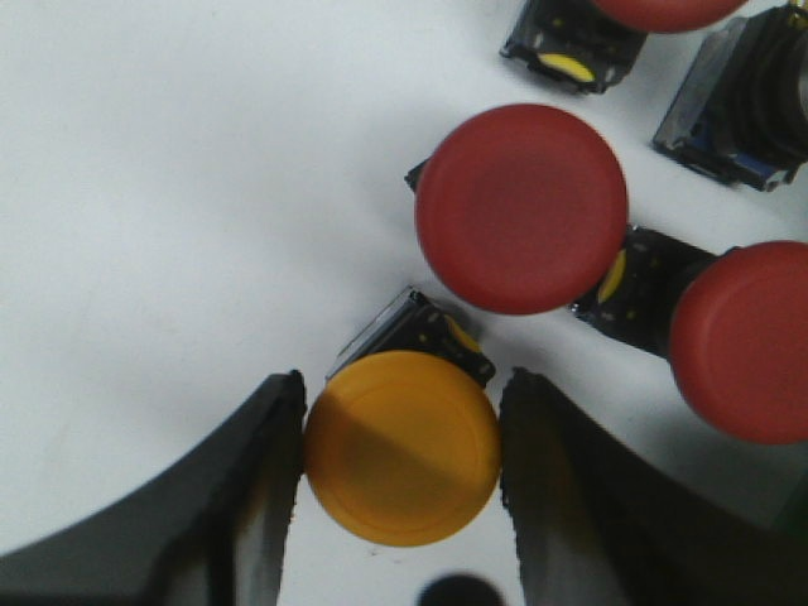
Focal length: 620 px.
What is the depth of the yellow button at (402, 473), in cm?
11.8
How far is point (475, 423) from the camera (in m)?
0.116
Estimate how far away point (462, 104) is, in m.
0.181
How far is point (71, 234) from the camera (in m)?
0.188
